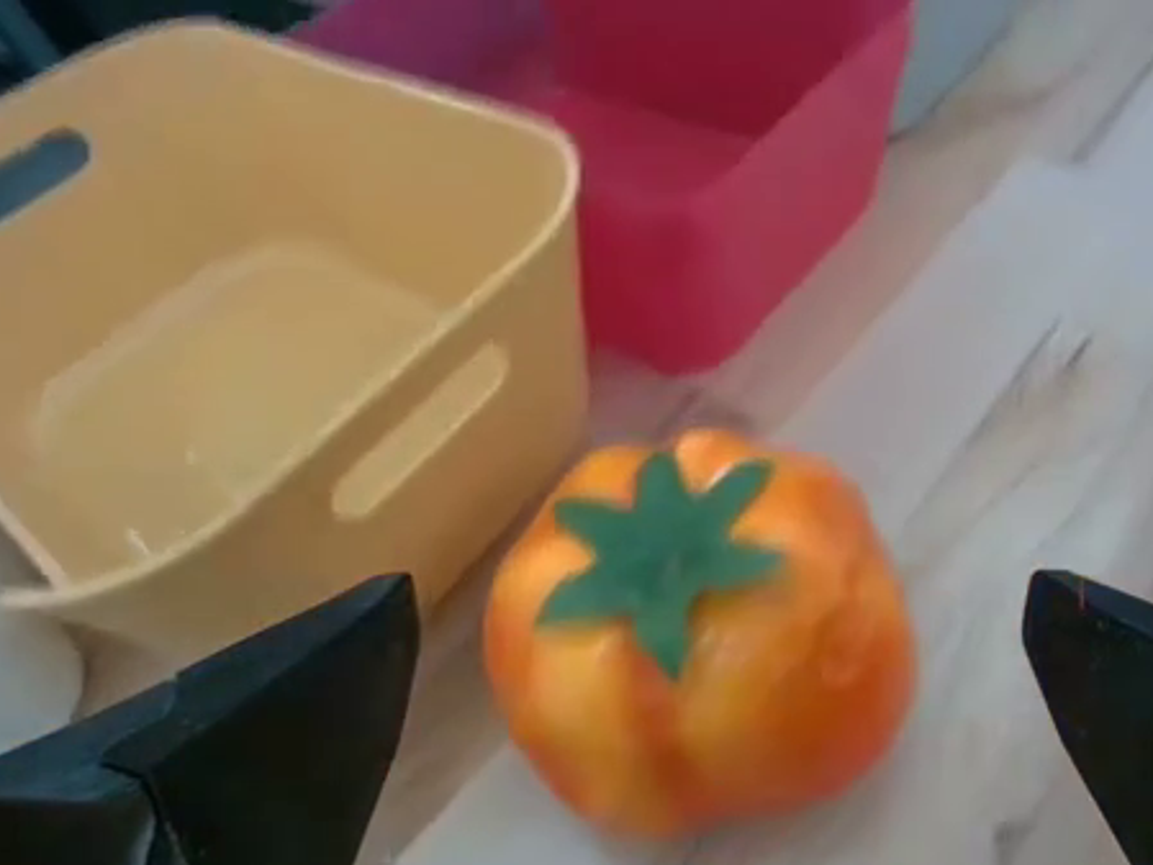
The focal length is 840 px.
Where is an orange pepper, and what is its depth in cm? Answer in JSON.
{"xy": [699, 630], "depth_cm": 13.1}
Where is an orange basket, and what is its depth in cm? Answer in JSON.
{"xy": [201, 386], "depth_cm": 27.5}
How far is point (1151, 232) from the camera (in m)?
0.255
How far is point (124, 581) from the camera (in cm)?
13.1
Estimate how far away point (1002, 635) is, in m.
0.187
